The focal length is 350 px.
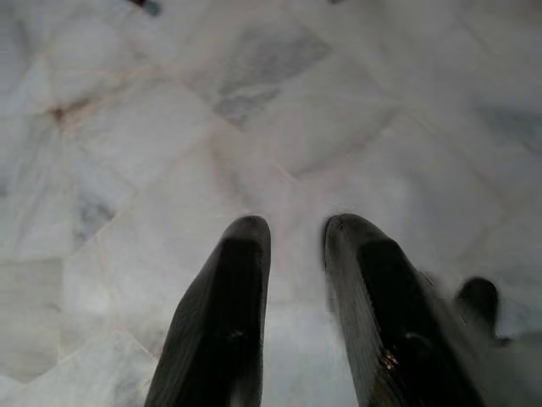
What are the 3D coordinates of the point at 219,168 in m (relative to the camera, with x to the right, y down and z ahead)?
(-0.107, -0.071, 0.679)

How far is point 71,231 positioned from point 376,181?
622 millimetres

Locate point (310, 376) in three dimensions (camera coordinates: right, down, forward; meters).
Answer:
(0.067, 0.316, 0.630)

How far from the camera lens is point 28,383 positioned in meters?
0.704

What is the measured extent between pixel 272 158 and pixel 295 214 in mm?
117

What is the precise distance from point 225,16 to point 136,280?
575mm

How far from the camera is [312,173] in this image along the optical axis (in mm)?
656

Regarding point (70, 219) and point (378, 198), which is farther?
point (70, 219)

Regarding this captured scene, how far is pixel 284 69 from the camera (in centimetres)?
67.8

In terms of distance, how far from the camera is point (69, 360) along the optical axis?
696mm

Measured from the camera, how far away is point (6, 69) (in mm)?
829

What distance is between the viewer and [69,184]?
28.42 inches

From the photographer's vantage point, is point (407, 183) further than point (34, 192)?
No

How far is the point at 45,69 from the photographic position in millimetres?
819

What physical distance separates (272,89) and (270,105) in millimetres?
33

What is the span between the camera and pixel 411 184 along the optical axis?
63.6 cm

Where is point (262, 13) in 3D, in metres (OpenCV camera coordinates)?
(-0.025, -0.396, 0.708)

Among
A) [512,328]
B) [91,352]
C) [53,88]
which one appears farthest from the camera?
[53,88]

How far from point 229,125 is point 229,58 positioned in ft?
0.471

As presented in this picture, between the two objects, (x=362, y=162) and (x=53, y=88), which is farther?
(x=53, y=88)

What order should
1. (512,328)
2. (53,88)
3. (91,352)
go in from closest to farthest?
1. (512,328)
2. (91,352)
3. (53,88)

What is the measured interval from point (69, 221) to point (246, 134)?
0.411m

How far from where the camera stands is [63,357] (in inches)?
27.46
